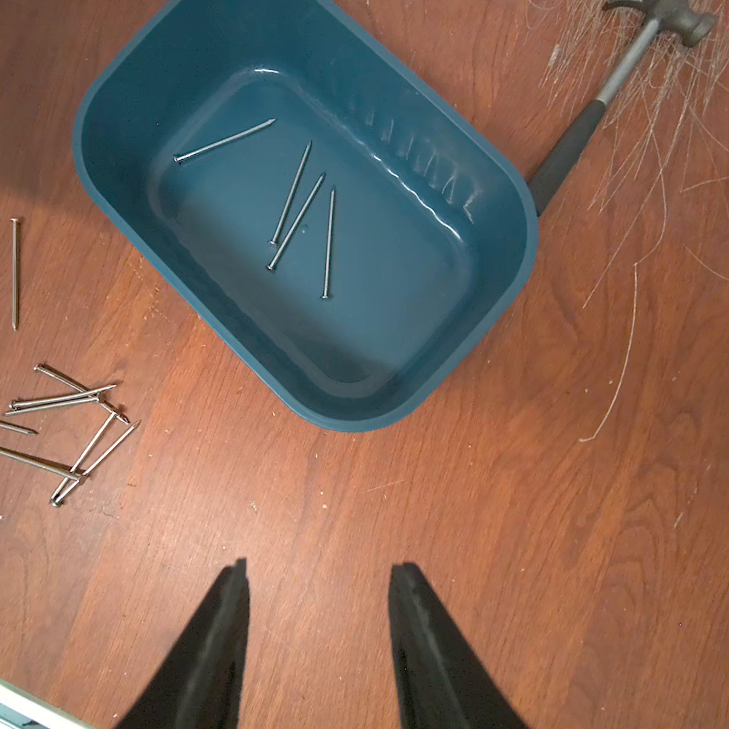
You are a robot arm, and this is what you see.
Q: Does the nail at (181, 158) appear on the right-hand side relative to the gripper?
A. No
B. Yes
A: A
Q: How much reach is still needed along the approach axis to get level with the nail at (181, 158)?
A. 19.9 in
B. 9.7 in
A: B
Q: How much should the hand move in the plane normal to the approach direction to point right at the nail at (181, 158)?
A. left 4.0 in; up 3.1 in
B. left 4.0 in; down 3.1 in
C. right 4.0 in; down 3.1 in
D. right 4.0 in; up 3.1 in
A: A
